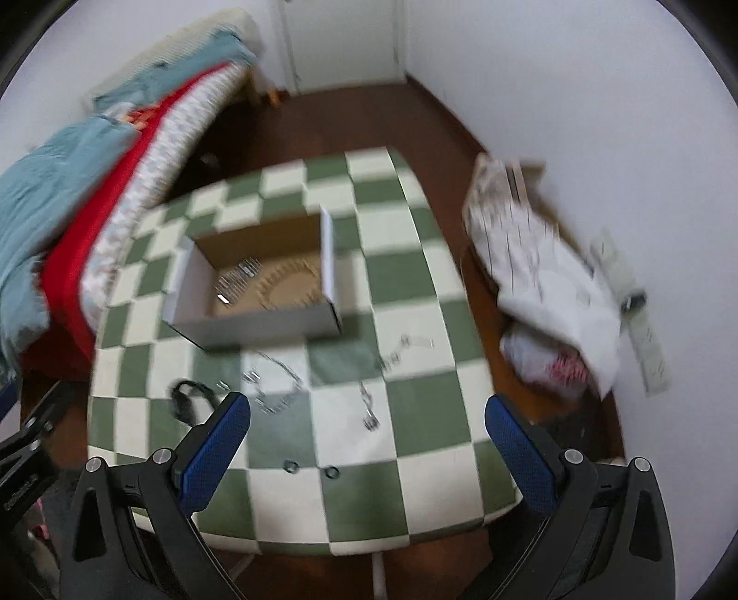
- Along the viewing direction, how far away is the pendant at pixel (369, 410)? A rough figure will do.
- 267 millimeters
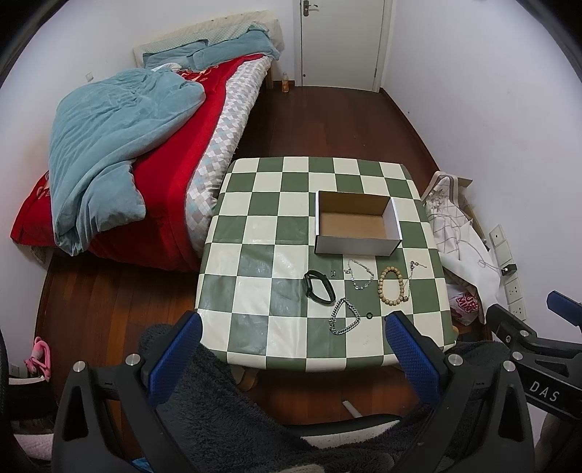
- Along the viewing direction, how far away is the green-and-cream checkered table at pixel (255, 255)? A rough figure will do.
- 487 millimeters
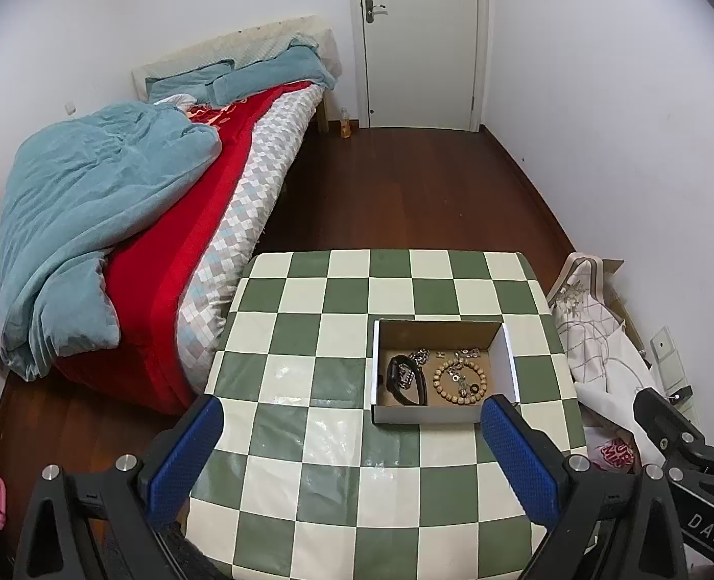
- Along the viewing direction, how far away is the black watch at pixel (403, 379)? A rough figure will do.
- 424 millimeters
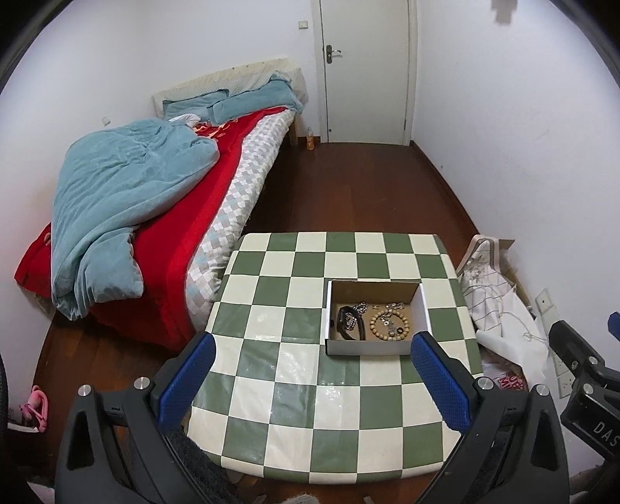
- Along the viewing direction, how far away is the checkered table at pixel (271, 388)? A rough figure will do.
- 377 millimeters
